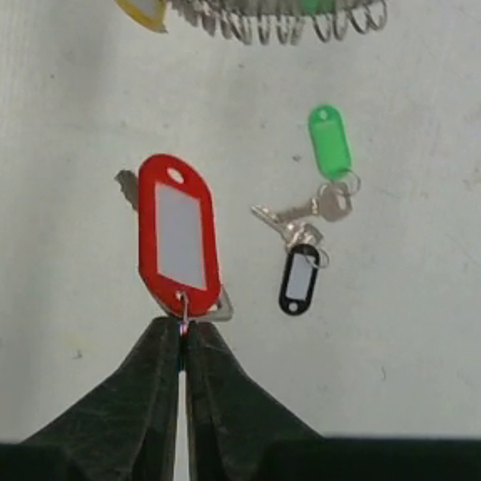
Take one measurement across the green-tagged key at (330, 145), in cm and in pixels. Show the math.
Actual span ~ 4.9 cm
Edges: (321, 105), (338, 178)
Span in the image = sqrt((338 - 321)**2 + (178 - 105)**2) = 75 px
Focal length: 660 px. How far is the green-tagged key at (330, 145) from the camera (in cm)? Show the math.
Distance from the camera = focal length * actual span / span in the image = 660 * 4.9 / 75 = 43.1 cm
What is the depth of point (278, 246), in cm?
43.6
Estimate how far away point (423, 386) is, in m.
0.462
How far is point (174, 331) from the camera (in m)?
0.137
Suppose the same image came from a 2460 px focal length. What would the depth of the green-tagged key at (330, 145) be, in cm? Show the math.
Distance from the camera = focal length * actual span / span in the image = 2460 * 4.9 / 75 = 160.7 cm
